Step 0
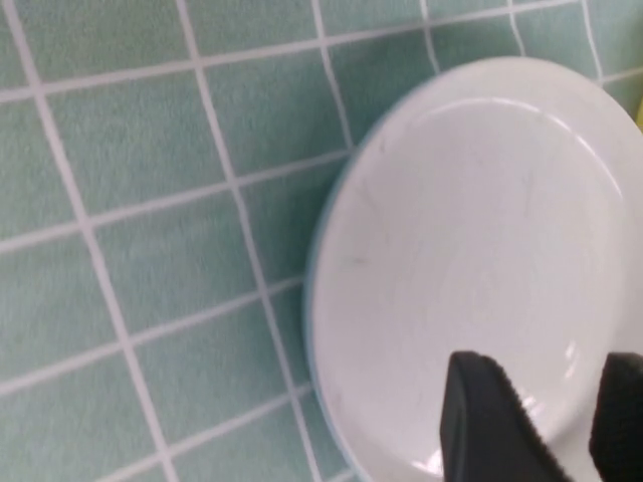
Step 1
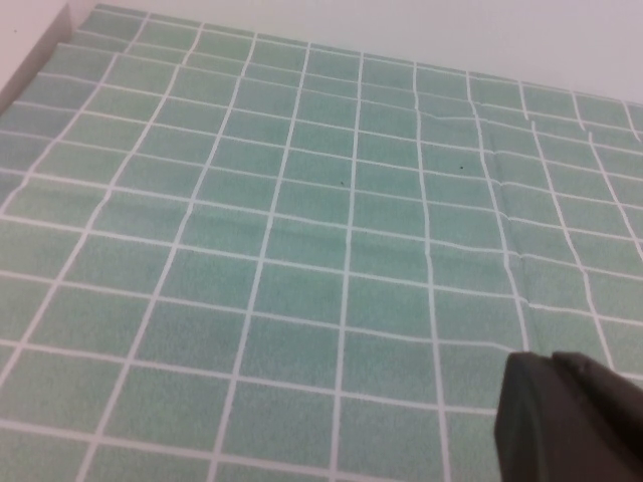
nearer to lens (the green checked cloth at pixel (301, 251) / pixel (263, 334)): Pixel (263, 334).
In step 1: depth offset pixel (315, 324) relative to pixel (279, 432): 5.5 cm.
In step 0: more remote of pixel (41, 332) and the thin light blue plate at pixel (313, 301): The thin light blue plate at pixel (313, 301).
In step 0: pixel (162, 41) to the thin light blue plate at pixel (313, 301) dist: 8.9 cm.
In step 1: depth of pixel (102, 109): 49.3 cm.
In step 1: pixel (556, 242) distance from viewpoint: 44.5 cm.
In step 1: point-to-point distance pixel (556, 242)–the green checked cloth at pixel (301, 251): 19.0 cm.
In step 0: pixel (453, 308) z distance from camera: 22.1 cm.
